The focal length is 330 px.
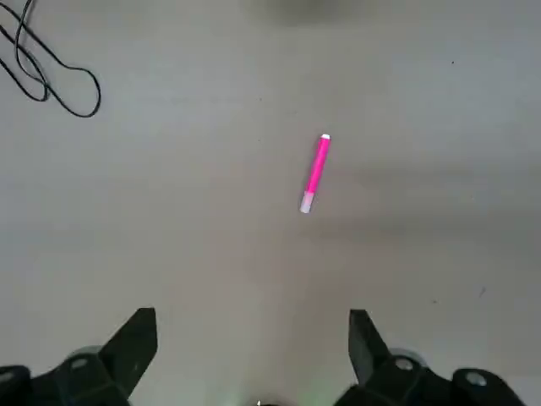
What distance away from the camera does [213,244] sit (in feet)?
1.907

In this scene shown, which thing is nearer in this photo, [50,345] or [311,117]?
[311,117]

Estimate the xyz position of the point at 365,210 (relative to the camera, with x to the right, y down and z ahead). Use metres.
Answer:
(0.159, 0.004, 0.557)

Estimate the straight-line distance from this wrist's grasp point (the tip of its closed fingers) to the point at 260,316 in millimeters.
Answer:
478

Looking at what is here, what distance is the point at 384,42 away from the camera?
0.499m

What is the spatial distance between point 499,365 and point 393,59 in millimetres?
591

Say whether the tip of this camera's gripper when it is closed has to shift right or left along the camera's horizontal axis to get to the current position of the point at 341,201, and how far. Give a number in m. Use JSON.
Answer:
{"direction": "right", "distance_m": 0.126}

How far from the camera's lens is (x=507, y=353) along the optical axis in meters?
0.608

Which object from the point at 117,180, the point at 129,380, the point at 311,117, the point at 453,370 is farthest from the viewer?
the point at 453,370

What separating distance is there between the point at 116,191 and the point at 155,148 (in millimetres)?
105

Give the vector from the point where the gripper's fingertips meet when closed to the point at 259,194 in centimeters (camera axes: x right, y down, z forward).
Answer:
(-1.2, -7.2, 40.2)

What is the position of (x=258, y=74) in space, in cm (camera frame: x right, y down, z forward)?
(-2.2, -21.1, 51.6)

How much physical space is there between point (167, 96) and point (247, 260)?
30.8cm

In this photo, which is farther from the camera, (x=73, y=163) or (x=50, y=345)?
(x=50, y=345)

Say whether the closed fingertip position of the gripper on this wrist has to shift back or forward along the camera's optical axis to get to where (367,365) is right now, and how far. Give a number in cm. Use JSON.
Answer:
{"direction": "back", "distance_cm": 4.4}

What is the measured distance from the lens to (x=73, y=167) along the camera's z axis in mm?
560

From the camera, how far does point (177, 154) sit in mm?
549

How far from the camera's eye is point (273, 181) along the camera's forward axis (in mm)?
552

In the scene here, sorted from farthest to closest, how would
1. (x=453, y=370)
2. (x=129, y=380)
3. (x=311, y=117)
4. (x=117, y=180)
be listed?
(x=453, y=370) → (x=117, y=180) → (x=311, y=117) → (x=129, y=380)

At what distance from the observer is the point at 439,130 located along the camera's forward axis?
524 millimetres

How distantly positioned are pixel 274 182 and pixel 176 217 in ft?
0.599

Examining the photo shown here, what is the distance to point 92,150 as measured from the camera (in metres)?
0.552

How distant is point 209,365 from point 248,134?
0.449 meters

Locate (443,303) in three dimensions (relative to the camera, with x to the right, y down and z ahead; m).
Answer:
(0.311, 0.173, 0.591)

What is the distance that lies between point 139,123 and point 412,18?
45.8 cm

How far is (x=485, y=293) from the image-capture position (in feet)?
1.915

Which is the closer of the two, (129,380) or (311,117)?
(129,380)
